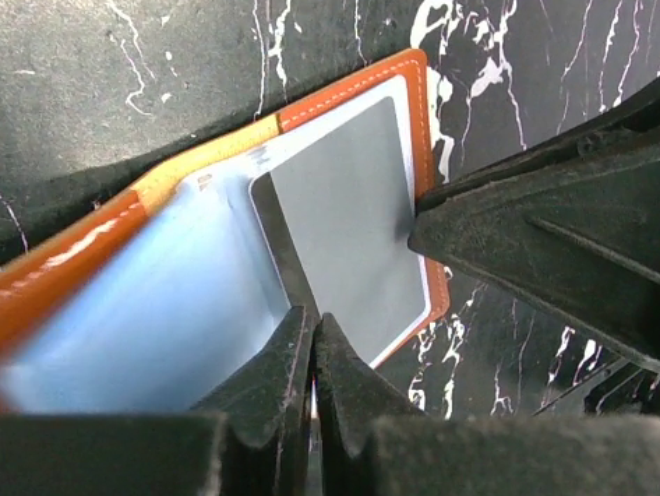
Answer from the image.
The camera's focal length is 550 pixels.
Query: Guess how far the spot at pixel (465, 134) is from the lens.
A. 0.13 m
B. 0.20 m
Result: B. 0.20 m
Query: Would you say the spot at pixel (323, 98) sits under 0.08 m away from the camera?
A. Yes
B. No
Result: B. No
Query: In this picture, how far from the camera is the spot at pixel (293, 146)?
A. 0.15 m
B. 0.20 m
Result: A. 0.15 m
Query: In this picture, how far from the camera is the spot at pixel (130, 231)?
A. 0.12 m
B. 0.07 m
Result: A. 0.12 m
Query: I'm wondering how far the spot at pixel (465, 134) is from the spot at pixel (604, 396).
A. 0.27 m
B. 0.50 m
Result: A. 0.27 m
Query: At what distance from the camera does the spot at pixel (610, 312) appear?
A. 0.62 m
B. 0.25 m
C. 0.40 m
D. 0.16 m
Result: D. 0.16 m
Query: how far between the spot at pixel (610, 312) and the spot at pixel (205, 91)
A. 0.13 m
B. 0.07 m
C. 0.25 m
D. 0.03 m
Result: A. 0.13 m
